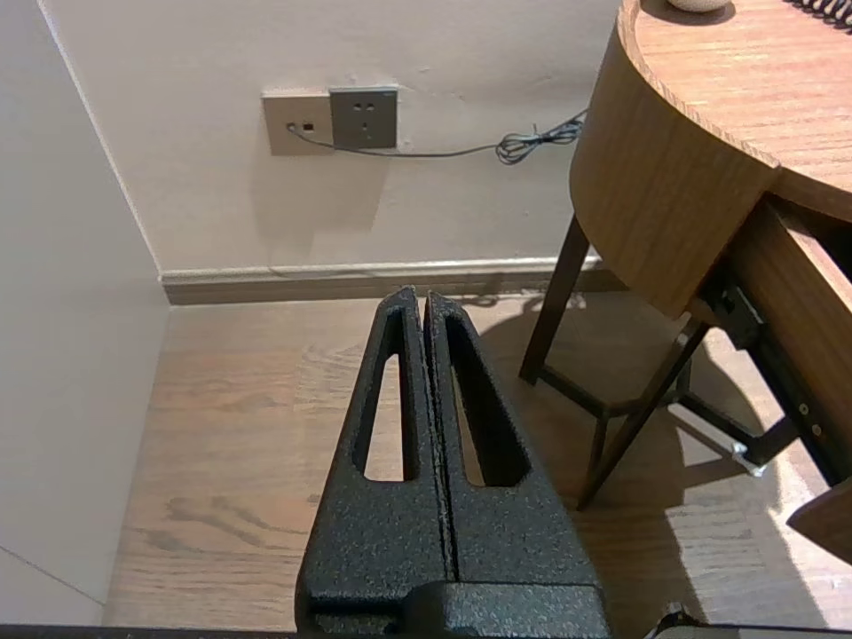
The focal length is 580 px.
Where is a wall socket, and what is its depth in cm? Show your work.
Location: (347, 116)
Endpoints: (266, 126), (395, 117)
Size in pixels = √((395 − 266)² + (126 − 117)²) = 129 px
Actual size ≈ 17.3 cm
Distance from the camera = focal length × actual size ÷ size in pixels = 580 × 17.3 ÷ 129 = 77.8 cm
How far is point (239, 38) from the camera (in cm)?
66.8
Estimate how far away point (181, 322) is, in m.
1.020
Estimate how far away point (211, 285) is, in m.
1.018
